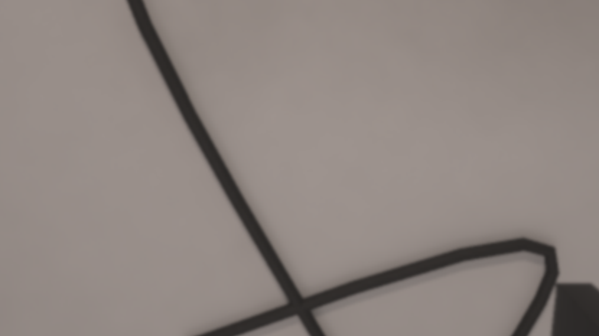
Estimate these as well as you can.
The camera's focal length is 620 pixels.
Pixel (477, 260) lies at roughly 8.1 inches from the camera.
From pixel (117, 186) to pixel (477, 260) it is 4.7 inches.
Seen from the camera, pixel (175, 196) lies at a depth of 7.9 inches.
The depth at pixel (80, 84) is 7.6 inches.
